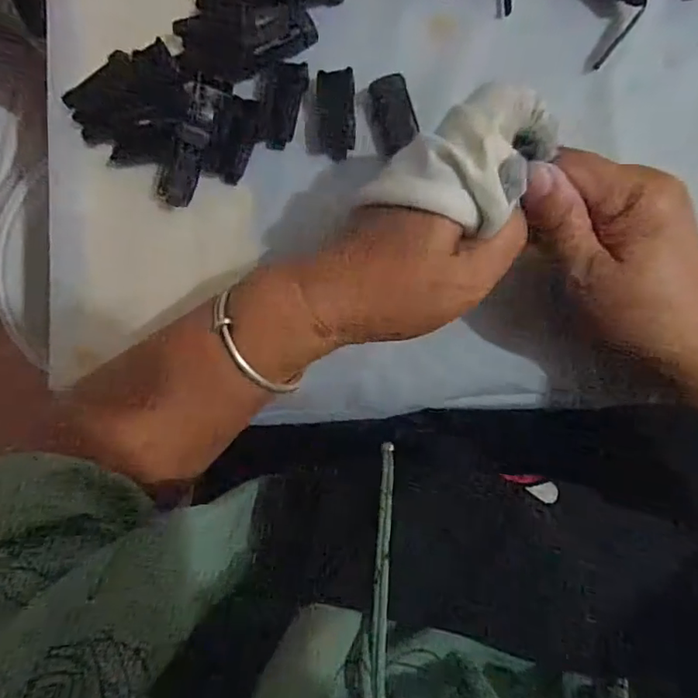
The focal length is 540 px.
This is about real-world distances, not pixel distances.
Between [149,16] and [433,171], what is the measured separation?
9.33 inches

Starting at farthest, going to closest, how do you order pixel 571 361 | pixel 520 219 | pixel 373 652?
1. pixel 571 361
2. pixel 520 219
3. pixel 373 652

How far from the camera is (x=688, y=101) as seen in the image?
0.289m

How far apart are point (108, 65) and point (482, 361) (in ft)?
0.934

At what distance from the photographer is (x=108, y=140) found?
330 millimetres

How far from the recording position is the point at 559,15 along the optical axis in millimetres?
301

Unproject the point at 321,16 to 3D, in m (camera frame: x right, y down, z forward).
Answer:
(-0.016, -0.194, 0.315)

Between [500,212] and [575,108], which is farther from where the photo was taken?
[575,108]

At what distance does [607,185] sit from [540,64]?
4.86 inches

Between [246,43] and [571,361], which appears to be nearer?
[571,361]

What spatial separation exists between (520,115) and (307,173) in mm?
139

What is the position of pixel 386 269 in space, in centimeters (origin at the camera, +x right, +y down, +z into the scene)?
(1.5, -3.1, 21.3)

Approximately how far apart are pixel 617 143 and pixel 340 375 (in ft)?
0.650

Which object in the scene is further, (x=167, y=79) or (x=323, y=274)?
(x=167, y=79)

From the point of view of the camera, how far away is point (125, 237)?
33.2 centimetres

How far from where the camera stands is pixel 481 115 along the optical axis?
7.99 inches

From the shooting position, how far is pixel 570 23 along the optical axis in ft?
0.984

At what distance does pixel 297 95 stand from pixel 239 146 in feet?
0.147

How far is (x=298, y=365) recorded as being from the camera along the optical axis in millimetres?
242

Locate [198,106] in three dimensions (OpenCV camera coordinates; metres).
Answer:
(-0.090, -0.144, 0.320)

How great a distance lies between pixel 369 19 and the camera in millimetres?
313

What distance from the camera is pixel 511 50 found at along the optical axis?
30.3 cm

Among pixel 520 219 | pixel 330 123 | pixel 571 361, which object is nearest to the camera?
pixel 520 219
